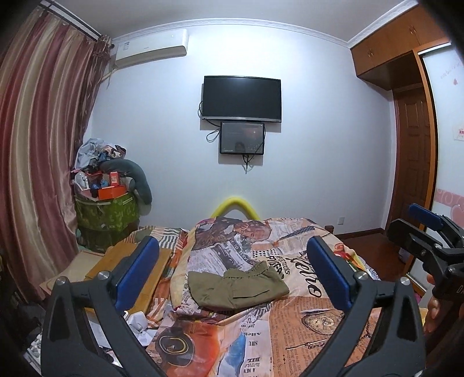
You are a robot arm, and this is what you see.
**From where the camera stands, is the pants or the yellow foam arch closer? Answer in a sentence.**
Comparing the pants with the yellow foam arch, the nearer to the camera is the pants.

**quick check: the white air conditioner or the bedspread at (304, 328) closer to cam? Answer in a sentence.**
Of the white air conditioner and the bedspread, the lower depth value goes to the bedspread.

**Give me the depth of the dark television. Use feet. Answer in a sentence.**
Relative to the camera, the dark television sits at a depth of 5 ft.

**Estimate the distance from the camera to the smaller screen. Use feet. Answer in a sentence.**
In camera coordinates, the smaller screen has a depth of 5 ft.

**For the log: distance between the pants at (239, 287) and the smaller screen at (242, 138) in feet? Answer in a sentence.**
The estimated distance from the smaller screen to the pants is 4 ft.

